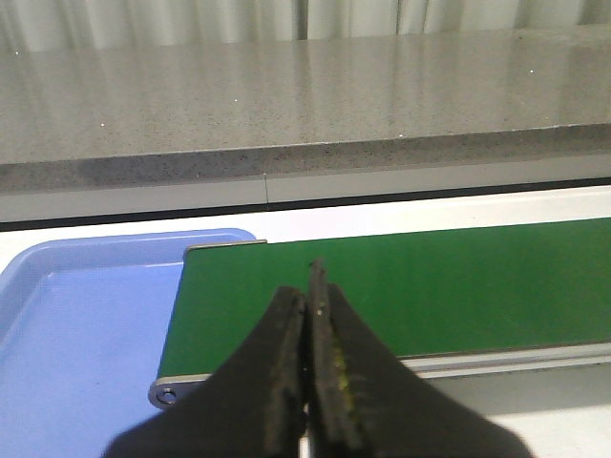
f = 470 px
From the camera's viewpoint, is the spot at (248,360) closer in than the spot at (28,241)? Yes.
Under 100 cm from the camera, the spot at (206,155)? Yes.
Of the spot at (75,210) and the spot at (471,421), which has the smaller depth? spot at (471,421)
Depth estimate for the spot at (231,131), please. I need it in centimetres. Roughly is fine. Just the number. 63
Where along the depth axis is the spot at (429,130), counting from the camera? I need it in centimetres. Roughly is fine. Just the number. 61
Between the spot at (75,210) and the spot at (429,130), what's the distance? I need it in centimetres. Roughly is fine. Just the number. 47
